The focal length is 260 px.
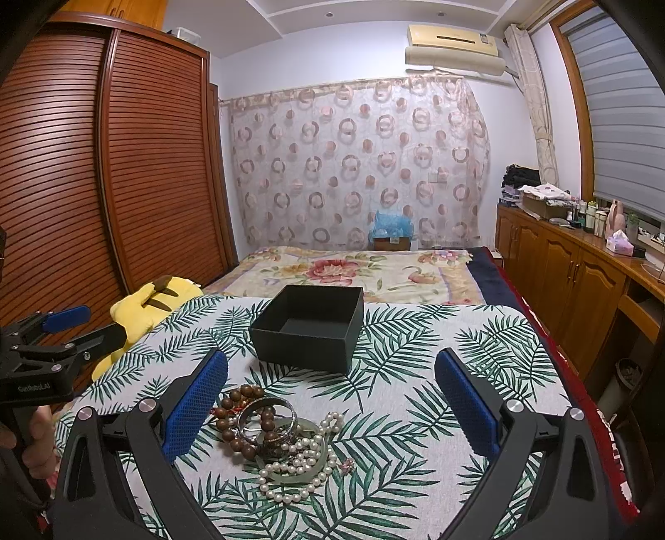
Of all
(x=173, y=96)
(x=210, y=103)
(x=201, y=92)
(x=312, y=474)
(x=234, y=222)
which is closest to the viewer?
(x=312, y=474)

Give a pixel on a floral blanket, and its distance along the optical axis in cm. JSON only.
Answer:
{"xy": [353, 270], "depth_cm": 132.2}

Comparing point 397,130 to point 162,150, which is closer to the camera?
point 162,150

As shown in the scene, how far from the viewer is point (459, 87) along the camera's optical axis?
1491mm

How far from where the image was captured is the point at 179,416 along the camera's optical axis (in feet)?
0.210

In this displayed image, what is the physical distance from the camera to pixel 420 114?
66.70 inches

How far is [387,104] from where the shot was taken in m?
1.720

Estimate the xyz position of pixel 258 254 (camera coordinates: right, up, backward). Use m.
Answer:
(-0.453, 0.158, -1.548)

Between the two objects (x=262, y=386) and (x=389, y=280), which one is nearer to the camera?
(x=262, y=386)

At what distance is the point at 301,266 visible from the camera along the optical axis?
1411 mm

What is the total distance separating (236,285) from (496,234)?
2131 millimetres

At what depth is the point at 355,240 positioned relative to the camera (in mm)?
2246

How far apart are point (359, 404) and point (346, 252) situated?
133.0 centimetres

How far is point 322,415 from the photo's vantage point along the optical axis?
246 millimetres

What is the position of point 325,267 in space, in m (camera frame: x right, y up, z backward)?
(-0.030, 0.070, -1.378)

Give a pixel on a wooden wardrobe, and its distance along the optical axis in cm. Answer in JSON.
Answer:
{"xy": [124, 166], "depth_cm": 68.3}

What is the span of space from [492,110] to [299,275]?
6.953 ft

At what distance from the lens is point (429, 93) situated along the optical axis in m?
1.591

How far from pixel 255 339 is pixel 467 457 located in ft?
0.918
